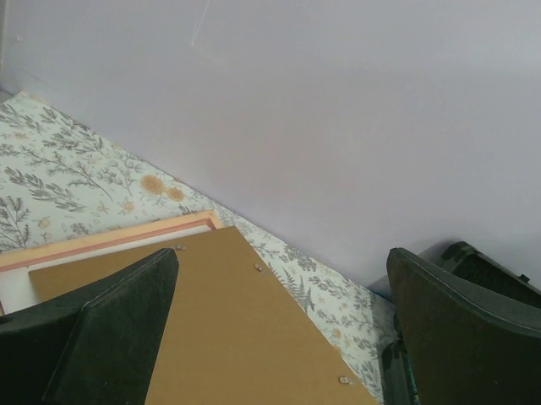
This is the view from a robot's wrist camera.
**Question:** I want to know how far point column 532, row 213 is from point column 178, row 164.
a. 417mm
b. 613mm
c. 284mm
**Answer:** b.

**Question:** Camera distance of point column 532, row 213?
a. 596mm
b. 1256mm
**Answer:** a.

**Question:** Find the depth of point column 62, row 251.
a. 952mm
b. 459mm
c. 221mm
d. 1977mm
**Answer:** b.

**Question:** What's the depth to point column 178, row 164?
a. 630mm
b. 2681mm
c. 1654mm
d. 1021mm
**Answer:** a.

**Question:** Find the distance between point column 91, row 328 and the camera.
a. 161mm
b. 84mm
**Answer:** b.

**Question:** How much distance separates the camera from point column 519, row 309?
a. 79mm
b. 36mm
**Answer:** a.

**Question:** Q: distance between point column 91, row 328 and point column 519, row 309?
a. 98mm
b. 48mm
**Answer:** a.

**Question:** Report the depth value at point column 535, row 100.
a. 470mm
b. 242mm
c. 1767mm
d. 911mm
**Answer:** a.

